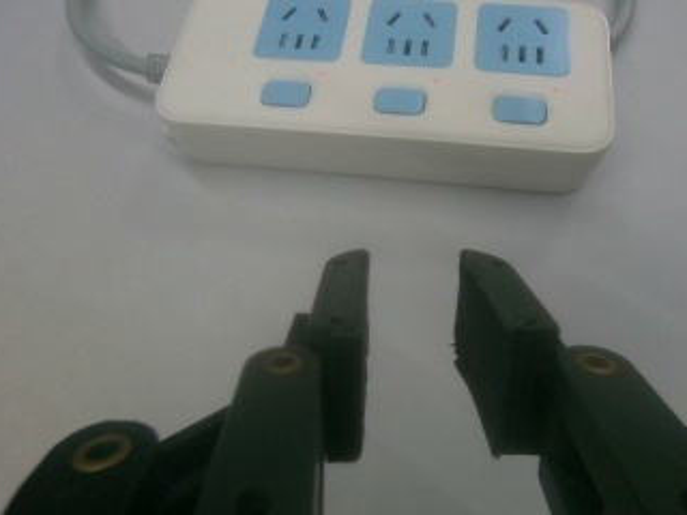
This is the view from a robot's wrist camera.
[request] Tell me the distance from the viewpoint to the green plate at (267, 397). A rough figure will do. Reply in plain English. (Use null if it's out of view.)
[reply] null
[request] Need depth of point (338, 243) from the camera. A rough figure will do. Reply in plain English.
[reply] From the lens, point (338, 243) is about 18 centimeters away.
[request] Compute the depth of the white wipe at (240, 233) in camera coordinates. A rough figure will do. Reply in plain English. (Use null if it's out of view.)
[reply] null
